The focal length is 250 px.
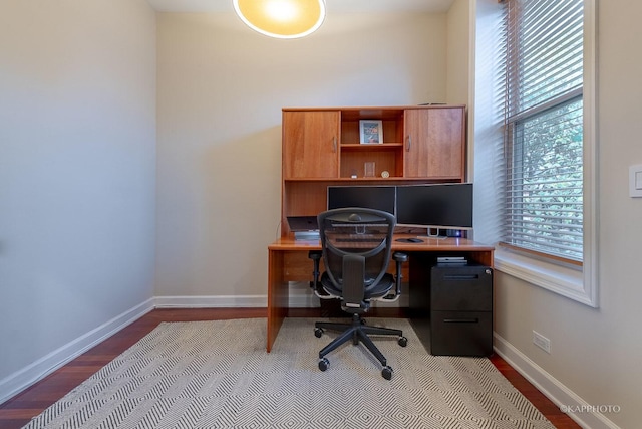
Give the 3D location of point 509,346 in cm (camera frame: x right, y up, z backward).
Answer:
(129, -90, -169)

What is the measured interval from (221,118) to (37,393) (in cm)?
239

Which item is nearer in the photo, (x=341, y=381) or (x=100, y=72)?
(x=341, y=381)

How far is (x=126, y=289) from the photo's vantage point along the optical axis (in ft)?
7.25

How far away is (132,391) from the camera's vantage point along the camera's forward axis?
1.42m

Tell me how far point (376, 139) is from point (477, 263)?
4.46 ft

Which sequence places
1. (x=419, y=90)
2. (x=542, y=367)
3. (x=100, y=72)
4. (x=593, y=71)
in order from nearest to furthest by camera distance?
(x=593, y=71), (x=542, y=367), (x=100, y=72), (x=419, y=90)

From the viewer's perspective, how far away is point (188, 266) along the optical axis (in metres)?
2.58

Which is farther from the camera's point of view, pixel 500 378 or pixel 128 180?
pixel 128 180

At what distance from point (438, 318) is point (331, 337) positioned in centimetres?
84

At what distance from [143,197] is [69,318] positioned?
1133mm

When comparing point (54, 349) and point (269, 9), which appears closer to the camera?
point (269, 9)

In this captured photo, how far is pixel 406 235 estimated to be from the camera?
2.30 meters

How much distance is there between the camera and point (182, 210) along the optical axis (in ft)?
8.45

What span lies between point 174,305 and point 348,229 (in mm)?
2150

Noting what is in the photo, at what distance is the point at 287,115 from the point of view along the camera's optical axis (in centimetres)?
220

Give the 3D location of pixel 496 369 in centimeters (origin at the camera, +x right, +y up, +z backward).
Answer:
(115, -101, -161)

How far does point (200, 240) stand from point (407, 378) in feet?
7.26

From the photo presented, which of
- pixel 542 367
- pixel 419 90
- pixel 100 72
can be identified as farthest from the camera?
pixel 419 90

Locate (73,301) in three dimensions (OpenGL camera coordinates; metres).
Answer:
(-1.73, -0.61, -1.73)

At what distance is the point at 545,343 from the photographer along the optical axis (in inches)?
55.9

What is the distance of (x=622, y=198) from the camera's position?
41.4 inches

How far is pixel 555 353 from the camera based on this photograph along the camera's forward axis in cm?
136
